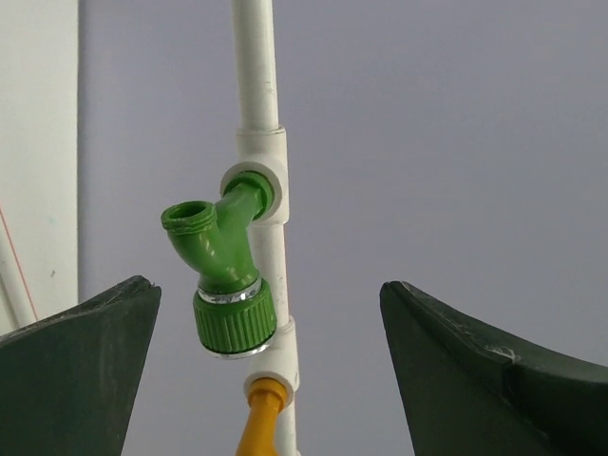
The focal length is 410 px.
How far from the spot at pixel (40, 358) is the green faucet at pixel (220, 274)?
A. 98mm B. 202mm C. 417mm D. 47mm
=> A
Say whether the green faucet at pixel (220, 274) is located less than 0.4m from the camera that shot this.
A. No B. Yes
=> B
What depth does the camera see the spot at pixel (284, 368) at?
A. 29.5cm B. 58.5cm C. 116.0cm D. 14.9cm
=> A
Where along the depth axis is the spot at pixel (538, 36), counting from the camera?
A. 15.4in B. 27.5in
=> B
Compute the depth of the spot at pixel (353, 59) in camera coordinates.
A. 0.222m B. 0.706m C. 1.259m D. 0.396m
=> B
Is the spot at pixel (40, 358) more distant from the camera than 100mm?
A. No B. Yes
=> A
